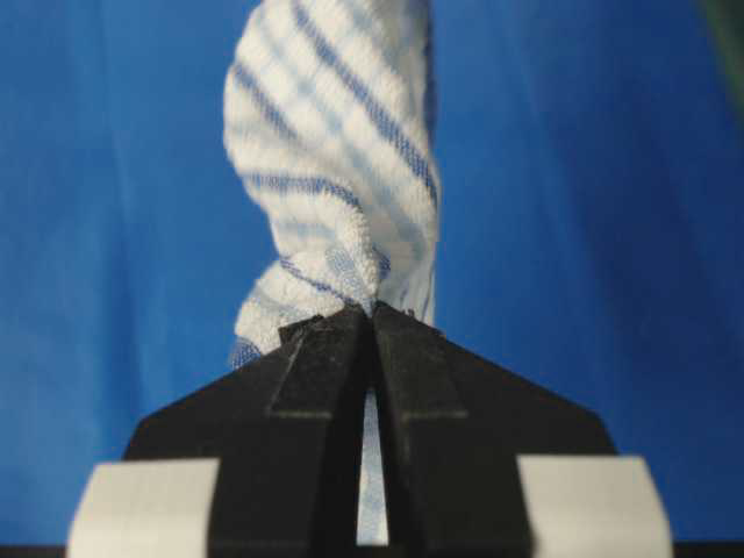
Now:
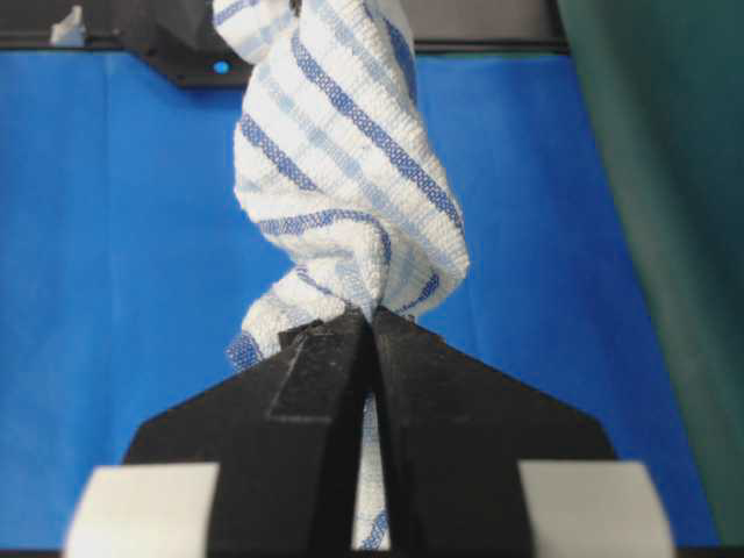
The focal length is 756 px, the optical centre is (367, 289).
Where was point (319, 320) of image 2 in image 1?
moved
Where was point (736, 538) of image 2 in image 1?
out of view
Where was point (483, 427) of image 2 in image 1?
on the gripper
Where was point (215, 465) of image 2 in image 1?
on the gripper
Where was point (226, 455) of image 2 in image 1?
on the gripper
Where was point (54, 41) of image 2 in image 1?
out of view
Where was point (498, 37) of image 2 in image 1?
out of view
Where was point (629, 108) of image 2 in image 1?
out of view
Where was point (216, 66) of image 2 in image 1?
out of view
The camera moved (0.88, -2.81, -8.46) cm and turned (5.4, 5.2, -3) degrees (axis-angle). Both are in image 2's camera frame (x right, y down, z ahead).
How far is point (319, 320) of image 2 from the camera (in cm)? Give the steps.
Same point in image 1: it moved, so can't triangulate
Estimated depth: about 15.6 cm
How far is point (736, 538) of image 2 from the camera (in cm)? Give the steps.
Same point in image 1: out of view, so can't triangulate
Estimated depth: about 52.9 cm
